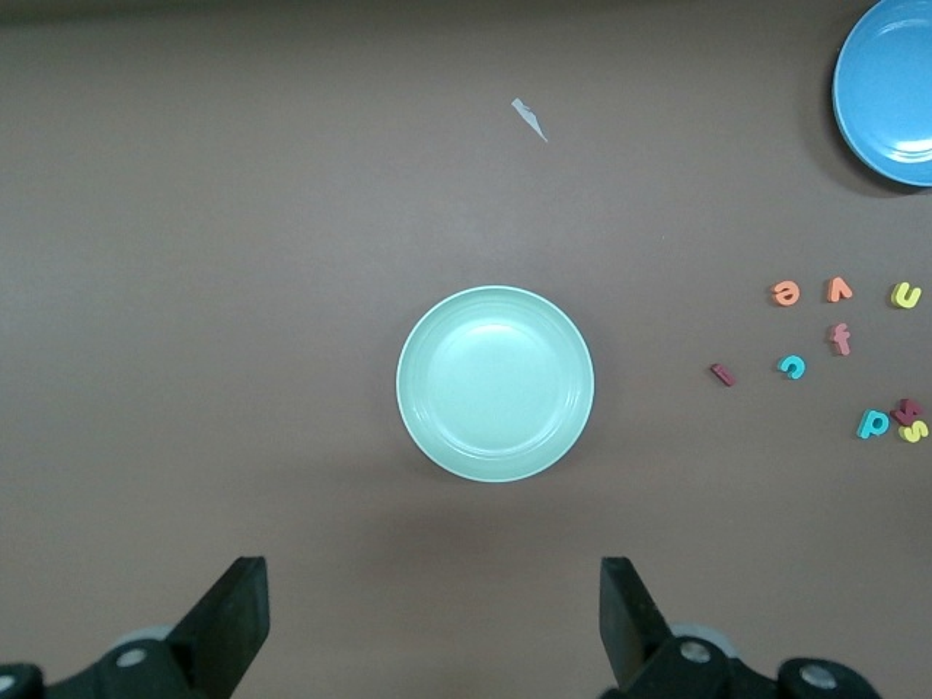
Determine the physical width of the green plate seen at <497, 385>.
197 millimeters
